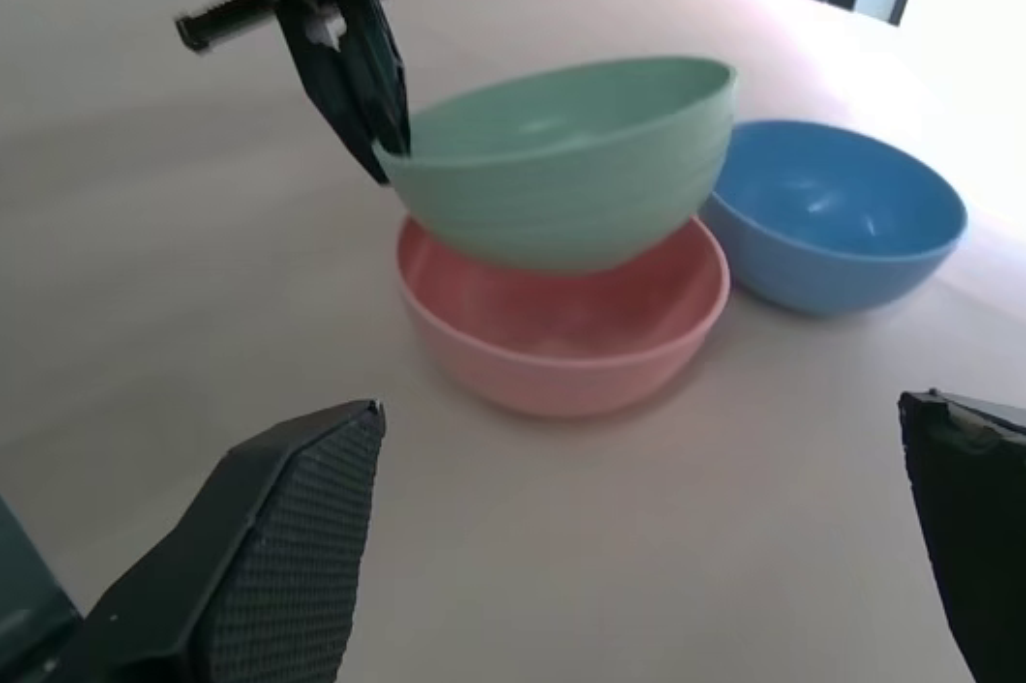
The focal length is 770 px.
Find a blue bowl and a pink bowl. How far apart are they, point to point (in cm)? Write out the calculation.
Blue bowl: at (837, 215), depth ~ 39.9 cm
Pink bowl: at (552, 331), depth ~ 32.4 cm
Offset in the image plane ~ 15.9 cm
Depth offset = 39.9 - 32.4 = 7.5 cm
Total distance = sqrt(offset in the image plane**2 + depth offset**2) = sqrt(15.9**2 + 7.5**2) = 17.6 cm
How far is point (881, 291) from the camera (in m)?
0.334
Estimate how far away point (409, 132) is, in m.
0.283
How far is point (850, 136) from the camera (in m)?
0.394
